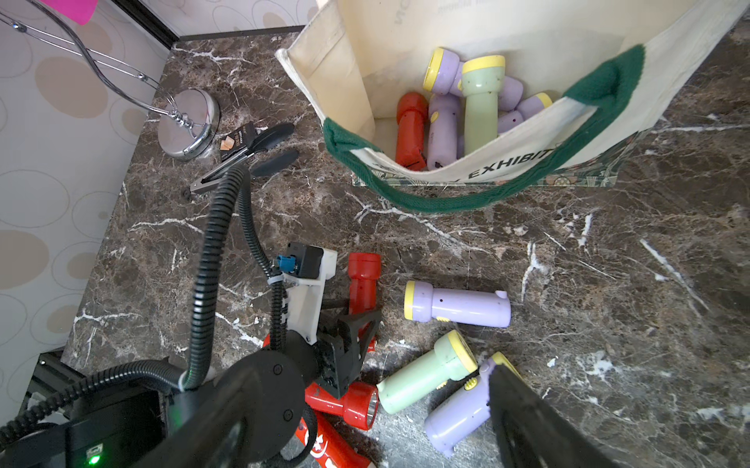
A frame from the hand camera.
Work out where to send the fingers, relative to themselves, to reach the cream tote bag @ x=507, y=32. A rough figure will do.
Right 15 centimetres, up 15 centimetres, forward 31 centimetres.
